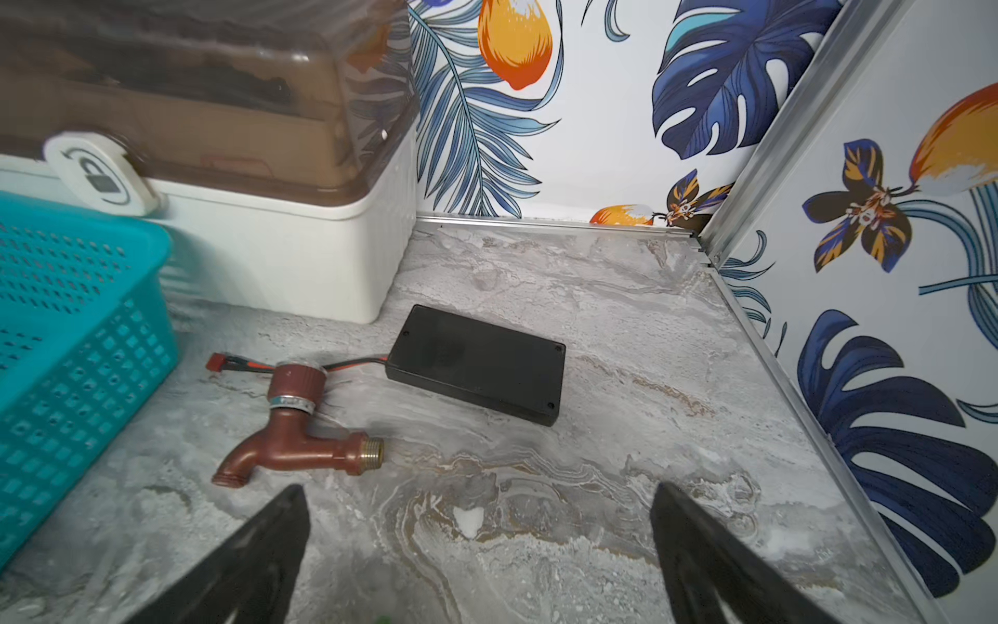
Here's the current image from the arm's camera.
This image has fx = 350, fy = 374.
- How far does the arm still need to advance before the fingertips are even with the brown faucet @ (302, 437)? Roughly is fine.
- Around 0.12 meters to go.
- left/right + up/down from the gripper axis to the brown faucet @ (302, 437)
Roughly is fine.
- To line the gripper up with the brown faucet @ (302, 437) in its own frame, it should move 0.13 meters to the left and 0.10 meters down.
